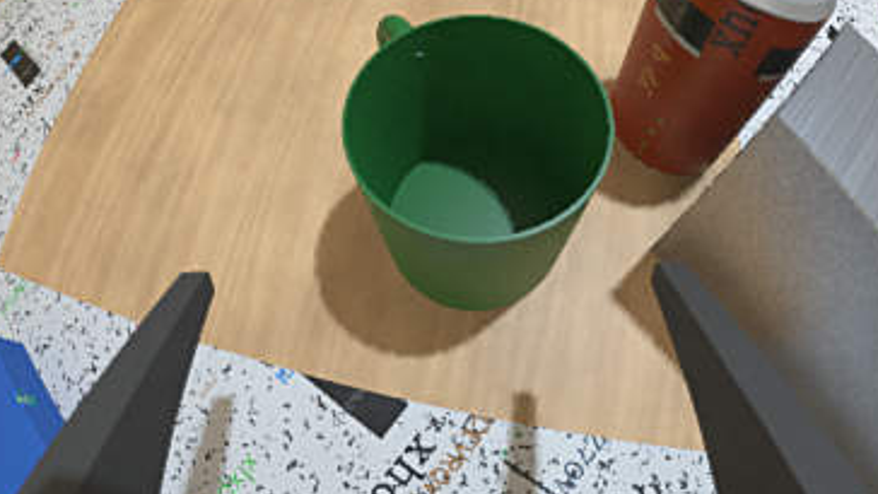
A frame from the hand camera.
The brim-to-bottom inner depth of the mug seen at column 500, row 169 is 88 mm.
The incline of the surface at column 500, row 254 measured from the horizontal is 90 deg.
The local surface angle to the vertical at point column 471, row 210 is 90 deg.
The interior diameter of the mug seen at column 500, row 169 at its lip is 79 mm.
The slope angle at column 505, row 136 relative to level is 89 deg.
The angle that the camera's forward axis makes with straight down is 19 deg.
